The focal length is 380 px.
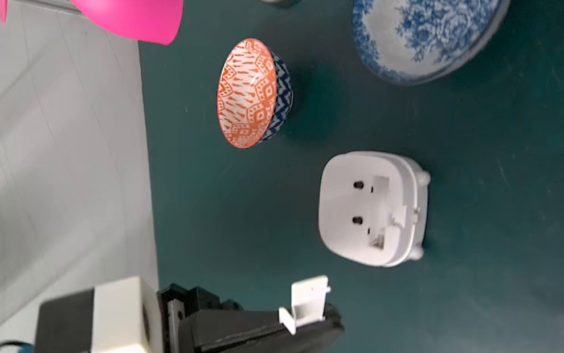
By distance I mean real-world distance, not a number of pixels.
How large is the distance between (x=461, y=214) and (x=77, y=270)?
2.142 ft

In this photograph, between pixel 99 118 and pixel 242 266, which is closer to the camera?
pixel 242 266

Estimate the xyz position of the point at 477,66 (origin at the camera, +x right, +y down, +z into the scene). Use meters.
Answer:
(0.146, -0.078, 0.323)

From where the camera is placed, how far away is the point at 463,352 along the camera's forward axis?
0.321 meters

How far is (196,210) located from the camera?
617 millimetres

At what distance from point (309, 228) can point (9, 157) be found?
22.49 inches

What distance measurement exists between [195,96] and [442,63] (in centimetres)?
41.7

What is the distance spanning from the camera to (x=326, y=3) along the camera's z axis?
1.415 feet

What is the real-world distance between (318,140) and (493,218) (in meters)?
0.183

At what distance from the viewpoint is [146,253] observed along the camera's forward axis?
774 mm

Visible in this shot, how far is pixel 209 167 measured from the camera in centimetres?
59.1

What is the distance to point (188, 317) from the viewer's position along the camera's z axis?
206 millimetres

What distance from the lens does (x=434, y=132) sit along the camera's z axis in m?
0.343

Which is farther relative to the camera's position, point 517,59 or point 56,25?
point 56,25

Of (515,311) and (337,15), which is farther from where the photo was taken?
(337,15)

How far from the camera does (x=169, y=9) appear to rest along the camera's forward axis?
381 mm

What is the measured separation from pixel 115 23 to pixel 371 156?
270mm

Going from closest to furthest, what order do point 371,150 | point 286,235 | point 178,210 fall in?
point 371,150 < point 286,235 < point 178,210

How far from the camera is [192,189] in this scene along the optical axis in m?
0.626

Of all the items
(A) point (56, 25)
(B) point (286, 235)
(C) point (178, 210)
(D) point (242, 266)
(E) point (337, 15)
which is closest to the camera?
(E) point (337, 15)

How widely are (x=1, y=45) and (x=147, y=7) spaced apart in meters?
0.498

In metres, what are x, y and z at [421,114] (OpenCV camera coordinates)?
(0.116, -0.048, 0.352)

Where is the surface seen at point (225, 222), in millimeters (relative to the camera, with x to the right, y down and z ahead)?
(-85, 62, 555)
